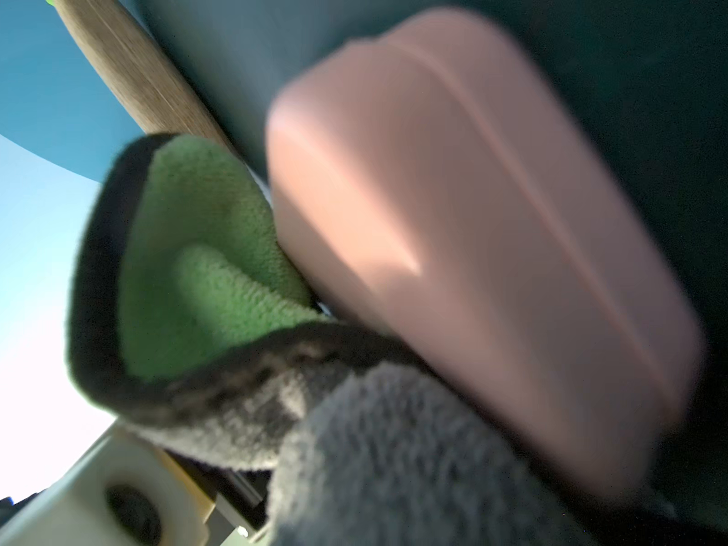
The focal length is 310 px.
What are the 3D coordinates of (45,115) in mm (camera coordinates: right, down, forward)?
(-493, -229, 507)

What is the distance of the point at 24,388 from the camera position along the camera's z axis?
0.607 metres

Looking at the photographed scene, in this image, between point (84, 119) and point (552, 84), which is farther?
point (84, 119)

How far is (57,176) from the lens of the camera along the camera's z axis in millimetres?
534

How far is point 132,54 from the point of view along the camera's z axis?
0.553ft

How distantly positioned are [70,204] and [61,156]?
7.1 centimetres

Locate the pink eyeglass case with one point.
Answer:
(470, 237)

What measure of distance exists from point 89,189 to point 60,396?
0.380 metres

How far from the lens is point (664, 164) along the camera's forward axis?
3.7 cm

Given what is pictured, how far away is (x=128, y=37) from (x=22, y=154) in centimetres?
53.6

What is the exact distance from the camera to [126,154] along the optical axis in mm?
73

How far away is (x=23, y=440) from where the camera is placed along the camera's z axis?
2.074 feet

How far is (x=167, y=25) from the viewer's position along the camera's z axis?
14.6 centimetres

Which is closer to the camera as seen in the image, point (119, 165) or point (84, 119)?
point (119, 165)

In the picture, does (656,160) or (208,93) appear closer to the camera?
(656,160)

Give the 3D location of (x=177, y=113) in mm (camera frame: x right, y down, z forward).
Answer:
(-105, -84, 179)

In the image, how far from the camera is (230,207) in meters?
0.084

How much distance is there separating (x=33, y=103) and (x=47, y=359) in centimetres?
40.9
